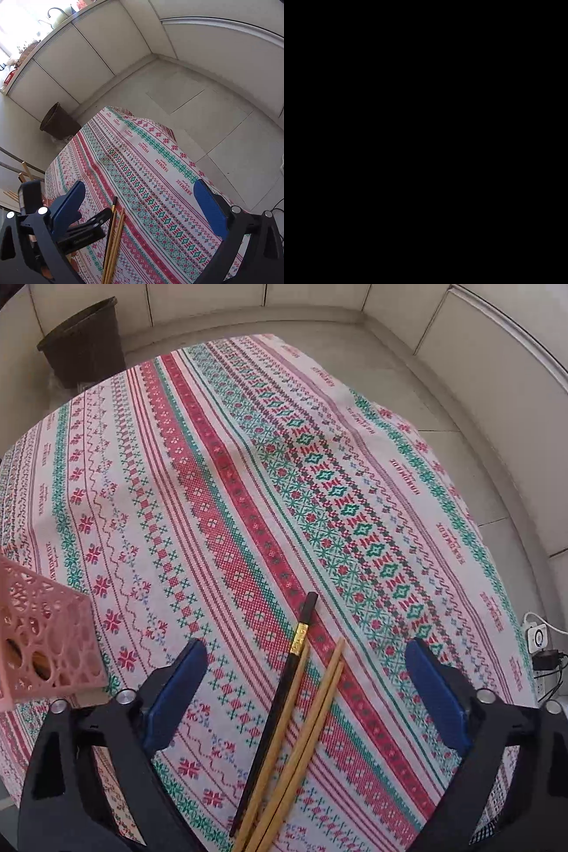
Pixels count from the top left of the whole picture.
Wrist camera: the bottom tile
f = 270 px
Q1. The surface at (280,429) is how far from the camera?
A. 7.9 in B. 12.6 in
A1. A.

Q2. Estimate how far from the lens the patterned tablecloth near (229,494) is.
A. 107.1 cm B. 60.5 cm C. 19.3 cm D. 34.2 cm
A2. C.

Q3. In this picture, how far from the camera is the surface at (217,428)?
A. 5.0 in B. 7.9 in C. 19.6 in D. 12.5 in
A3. B.

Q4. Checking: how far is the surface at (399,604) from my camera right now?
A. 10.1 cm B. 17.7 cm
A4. B.

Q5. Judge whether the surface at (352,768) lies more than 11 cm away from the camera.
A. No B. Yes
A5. B.

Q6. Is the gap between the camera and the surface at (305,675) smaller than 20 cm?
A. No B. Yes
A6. B.

